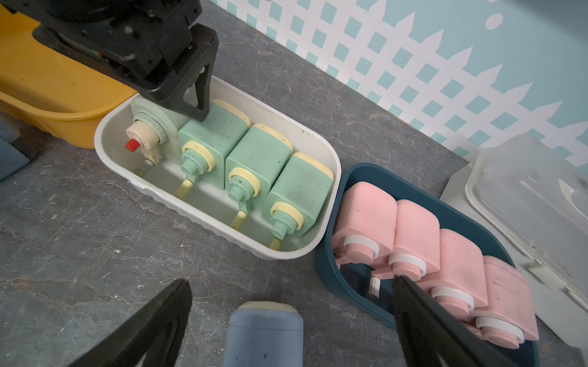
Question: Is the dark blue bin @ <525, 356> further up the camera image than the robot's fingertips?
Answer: No.

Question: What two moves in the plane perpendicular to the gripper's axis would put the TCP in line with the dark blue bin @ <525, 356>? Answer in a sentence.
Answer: In the end effector's frame, pointing the fingers straight at the dark blue bin @ <525, 356> calls for a shift of 224 mm right and 141 mm down.

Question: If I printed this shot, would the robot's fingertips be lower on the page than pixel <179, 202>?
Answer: Yes.

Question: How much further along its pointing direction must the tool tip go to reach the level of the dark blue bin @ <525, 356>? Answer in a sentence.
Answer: The approach depth from the fingertips to the dark blue bin @ <525, 356> is about 44 mm.

